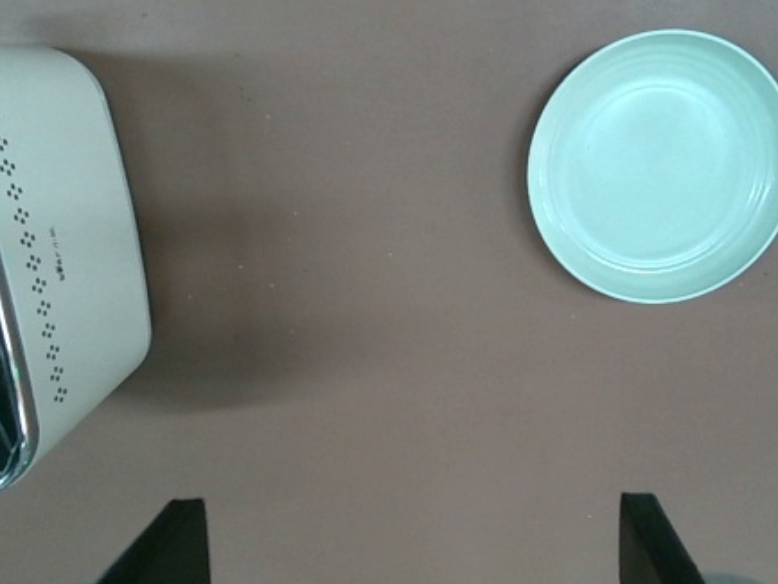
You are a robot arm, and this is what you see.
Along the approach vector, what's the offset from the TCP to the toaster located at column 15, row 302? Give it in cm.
20.1 centimeters more.
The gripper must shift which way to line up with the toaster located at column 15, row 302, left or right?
That's left.
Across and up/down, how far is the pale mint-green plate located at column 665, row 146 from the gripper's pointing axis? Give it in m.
Go 0.161 meters to the right and 0.107 meters up.
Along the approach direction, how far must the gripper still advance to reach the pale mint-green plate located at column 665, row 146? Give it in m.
Still 0.363 meters.
